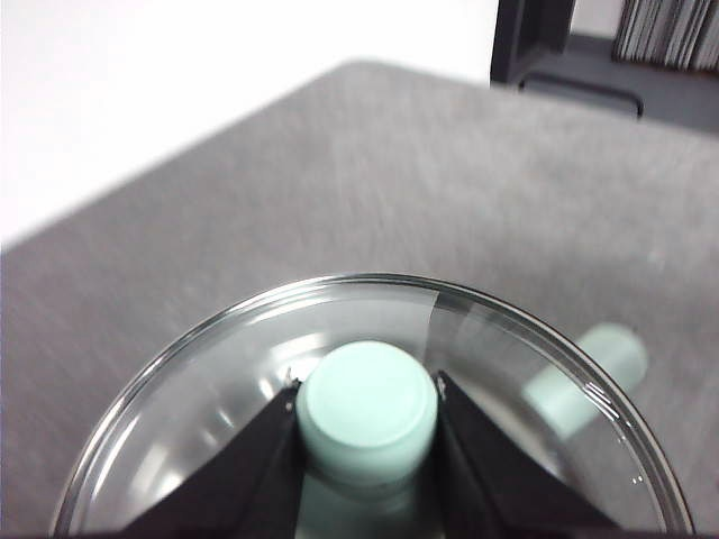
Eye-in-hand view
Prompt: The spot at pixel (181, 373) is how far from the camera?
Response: ~6.6 in.

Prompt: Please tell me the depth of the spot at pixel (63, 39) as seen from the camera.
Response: ~18.7 in.

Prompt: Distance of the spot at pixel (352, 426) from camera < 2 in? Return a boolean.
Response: False

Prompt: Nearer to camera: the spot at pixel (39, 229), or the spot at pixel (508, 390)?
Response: The spot at pixel (508, 390).

